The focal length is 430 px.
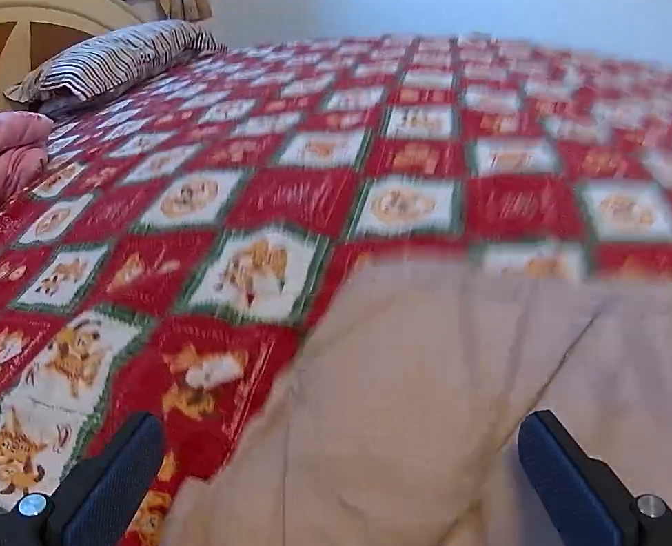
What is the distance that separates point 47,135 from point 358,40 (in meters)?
0.831

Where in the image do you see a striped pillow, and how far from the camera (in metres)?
[116,57], 0.857 metres

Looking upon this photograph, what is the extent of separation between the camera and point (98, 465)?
7.3 centimetres

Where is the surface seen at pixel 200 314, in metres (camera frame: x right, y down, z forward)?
(-0.081, 0.024, 0.247)

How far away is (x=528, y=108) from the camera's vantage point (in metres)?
0.490

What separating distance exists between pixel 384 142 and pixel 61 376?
0.359 metres

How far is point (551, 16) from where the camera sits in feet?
4.907

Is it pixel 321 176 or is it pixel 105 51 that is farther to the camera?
pixel 105 51

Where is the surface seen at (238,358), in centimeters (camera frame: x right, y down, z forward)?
(-5.2, 4.5, 21.9)

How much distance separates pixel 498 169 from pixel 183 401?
0.319 m

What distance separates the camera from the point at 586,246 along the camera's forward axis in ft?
0.854

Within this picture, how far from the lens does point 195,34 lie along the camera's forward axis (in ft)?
3.618

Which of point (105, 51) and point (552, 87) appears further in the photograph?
point (105, 51)

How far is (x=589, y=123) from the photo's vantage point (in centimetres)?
44.1

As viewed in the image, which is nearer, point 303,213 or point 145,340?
point 145,340

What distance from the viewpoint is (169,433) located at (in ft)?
0.594

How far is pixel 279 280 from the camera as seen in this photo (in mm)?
268

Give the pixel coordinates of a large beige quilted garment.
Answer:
(440, 436)

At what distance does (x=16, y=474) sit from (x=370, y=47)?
1014 mm
